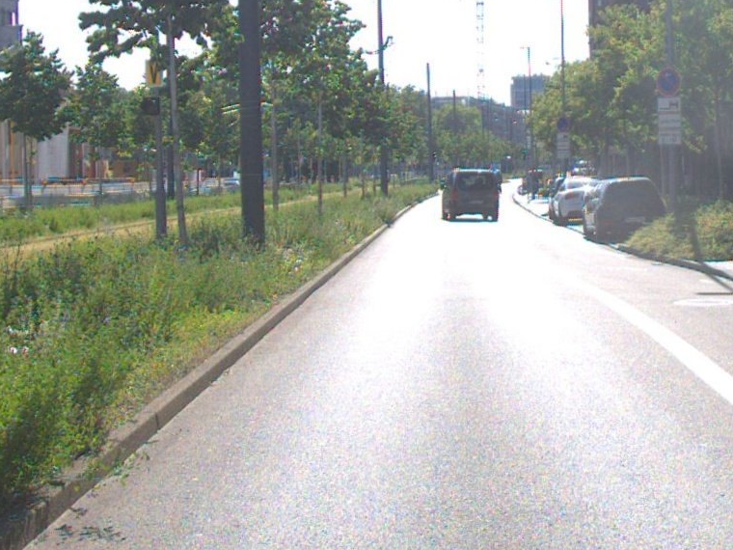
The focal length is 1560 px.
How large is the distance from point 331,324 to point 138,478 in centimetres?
830

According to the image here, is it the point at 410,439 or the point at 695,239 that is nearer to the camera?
the point at 410,439

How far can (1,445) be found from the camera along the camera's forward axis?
6915mm

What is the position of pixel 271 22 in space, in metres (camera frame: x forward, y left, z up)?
(28.35, 1.74, 4.38)

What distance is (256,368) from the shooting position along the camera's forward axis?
12.8m

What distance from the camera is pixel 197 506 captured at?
7.47m

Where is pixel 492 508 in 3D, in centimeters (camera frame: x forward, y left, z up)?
(743, -60, -105)

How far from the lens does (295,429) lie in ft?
31.6

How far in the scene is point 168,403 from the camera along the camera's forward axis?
1000cm

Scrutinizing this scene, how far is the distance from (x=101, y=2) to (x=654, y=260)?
1395 centimetres

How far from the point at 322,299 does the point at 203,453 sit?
35.2 ft

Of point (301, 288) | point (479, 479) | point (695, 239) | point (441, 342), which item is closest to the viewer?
point (479, 479)

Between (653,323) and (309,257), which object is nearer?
(653,323)

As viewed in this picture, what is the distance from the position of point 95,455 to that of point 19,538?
150cm

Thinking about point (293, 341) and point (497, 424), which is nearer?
point (497, 424)

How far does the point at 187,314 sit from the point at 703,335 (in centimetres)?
492

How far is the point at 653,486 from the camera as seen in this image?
788 centimetres

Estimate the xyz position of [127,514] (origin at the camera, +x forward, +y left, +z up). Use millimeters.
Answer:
(7253, 1080, -1033)

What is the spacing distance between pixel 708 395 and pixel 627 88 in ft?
123

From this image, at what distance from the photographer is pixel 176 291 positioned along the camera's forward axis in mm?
14015

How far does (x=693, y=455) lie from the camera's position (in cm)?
867

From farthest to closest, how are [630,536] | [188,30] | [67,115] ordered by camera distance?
[67,115] > [188,30] > [630,536]

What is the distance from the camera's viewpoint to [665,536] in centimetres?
684
